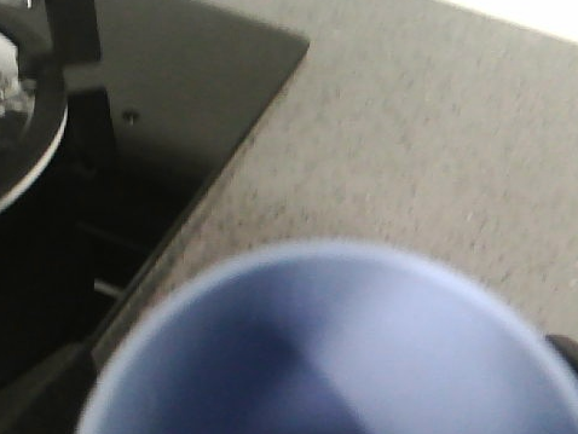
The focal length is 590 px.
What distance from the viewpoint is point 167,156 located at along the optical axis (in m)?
0.28

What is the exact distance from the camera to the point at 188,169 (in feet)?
0.89

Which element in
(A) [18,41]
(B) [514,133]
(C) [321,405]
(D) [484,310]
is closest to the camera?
(D) [484,310]

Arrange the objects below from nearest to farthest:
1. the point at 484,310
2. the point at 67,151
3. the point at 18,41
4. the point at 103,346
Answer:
1. the point at 484,310
2. the point at 103,346
3. the point at 67,151
4. the point at 18,41

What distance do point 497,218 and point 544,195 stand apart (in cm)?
3.4

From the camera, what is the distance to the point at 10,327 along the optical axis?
0.21 m

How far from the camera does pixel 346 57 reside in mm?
355

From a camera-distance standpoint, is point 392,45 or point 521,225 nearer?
point 521,225

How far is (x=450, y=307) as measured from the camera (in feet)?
0.35

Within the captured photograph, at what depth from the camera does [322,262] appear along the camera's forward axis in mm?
108

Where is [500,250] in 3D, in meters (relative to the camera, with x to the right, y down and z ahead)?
(0.097, 0.016, 0.267)

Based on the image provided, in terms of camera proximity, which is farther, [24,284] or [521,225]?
[521,225]

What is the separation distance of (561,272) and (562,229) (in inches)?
1.09

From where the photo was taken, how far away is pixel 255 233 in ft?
0.85

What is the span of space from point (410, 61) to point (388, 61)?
1.4 centimetres

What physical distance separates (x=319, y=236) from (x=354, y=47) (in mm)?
152

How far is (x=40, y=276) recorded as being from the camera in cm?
22.8

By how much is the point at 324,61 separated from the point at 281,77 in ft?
0.13

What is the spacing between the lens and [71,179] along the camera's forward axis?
0.855ft

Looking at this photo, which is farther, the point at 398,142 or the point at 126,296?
the point at 398,142

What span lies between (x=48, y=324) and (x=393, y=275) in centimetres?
15.0

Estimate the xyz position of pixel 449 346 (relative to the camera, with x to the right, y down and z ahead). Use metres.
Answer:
(0.030, 0.024, 0.111)

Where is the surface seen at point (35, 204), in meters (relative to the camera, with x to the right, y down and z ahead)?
(-0.103, -0.005, 0.250)
